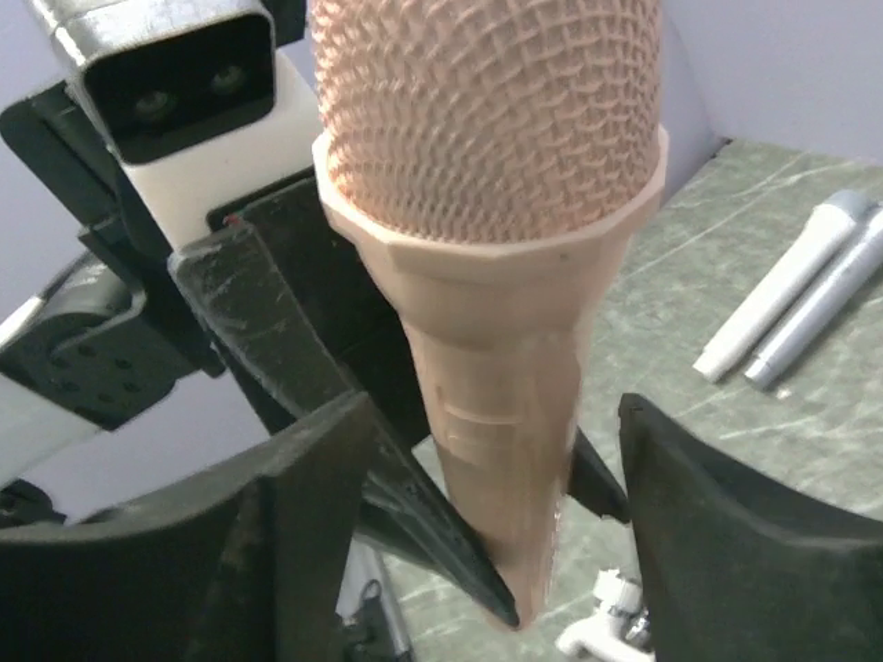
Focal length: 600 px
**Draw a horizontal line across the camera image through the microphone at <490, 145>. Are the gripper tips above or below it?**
In the camera image, the gripper tips are below the microphone at <490, 145>.

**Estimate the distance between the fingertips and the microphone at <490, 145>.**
Around 3.6 inches to the microphone at <490, 145>.

